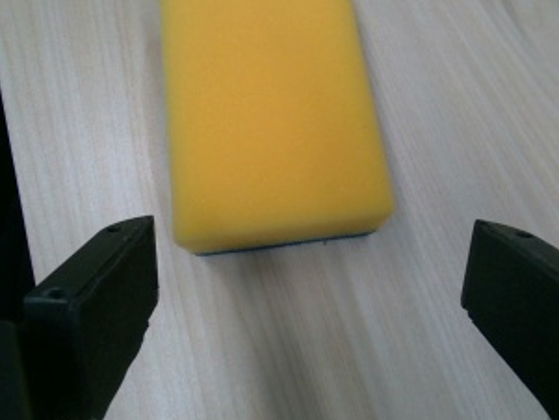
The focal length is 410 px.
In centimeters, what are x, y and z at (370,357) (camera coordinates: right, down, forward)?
(3.3, 5.3, 14.6)

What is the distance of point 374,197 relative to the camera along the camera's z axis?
126 millimetres

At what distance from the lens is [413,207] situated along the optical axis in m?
0.159

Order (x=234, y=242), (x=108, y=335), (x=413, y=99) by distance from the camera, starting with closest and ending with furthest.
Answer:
(x=108, y=335), (x=234, y=242), (x=413, y=99)

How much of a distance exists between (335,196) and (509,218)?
79mm

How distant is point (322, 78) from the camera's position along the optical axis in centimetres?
13.6

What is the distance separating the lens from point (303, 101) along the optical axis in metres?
0.134

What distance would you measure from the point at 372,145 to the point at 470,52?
0.085 meters

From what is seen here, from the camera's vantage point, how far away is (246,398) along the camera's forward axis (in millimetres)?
143

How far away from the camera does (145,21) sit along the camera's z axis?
18.1 cm

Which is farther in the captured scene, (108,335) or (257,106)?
(257,106)

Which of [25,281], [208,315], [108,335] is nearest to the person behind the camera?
[108,335]

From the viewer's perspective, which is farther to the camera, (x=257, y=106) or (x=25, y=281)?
(x=25, y=281)

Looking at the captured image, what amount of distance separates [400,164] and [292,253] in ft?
0.186

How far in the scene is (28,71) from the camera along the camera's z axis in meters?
0.175

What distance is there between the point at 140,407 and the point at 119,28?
0.522 ft

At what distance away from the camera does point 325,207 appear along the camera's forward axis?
0.411ft

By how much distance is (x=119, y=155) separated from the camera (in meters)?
0.166

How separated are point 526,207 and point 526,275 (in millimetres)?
103

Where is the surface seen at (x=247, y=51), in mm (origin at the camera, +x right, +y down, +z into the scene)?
(-11, -55, 138)

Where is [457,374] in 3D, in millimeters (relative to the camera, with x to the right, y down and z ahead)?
(63, 58, 144)

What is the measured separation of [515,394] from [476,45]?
0.462ft

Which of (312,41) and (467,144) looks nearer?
(312,41)
